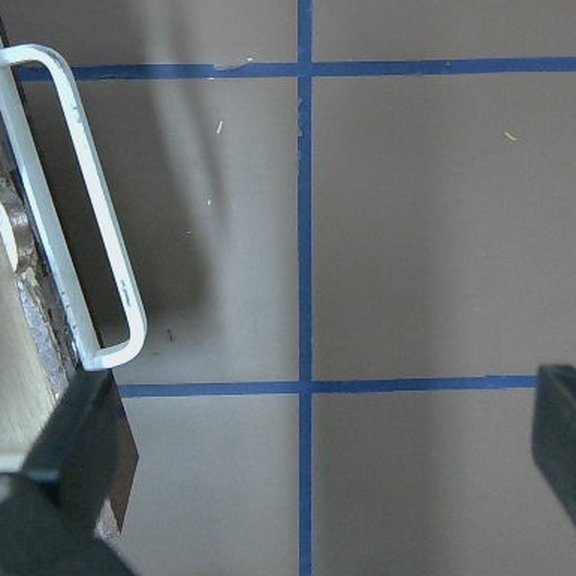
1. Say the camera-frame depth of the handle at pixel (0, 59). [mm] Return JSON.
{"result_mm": 344}
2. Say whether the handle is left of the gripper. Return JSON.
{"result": true}
